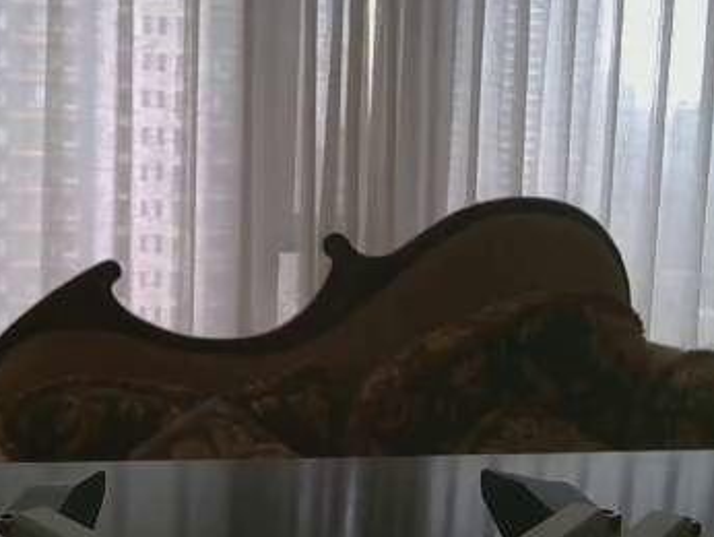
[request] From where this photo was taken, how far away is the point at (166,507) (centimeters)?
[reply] Somewhere near 57.2 centimeters.
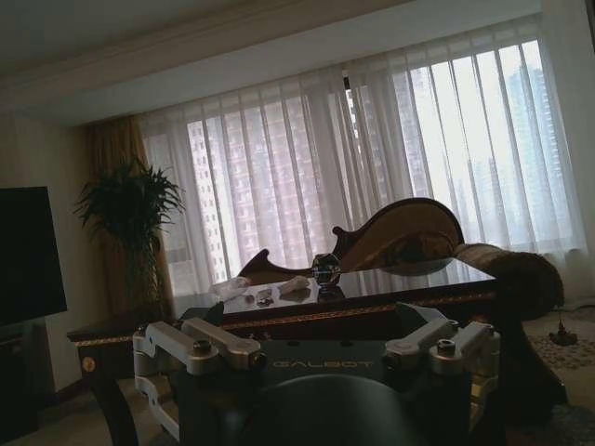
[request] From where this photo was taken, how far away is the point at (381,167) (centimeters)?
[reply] Somewhere near 308.9 centimeters.
